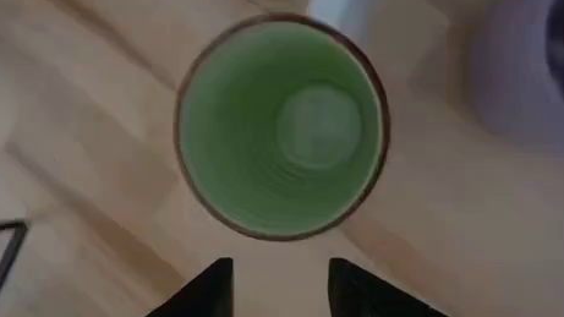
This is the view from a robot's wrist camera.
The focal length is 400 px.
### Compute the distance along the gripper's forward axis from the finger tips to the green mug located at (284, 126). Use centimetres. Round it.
Around 16 cm

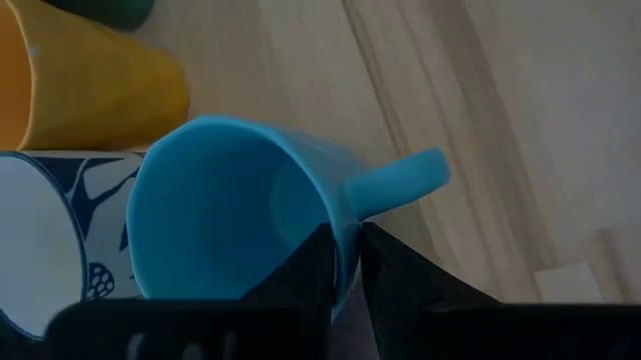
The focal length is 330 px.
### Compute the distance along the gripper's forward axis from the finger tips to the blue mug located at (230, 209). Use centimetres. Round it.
Around 6 cm

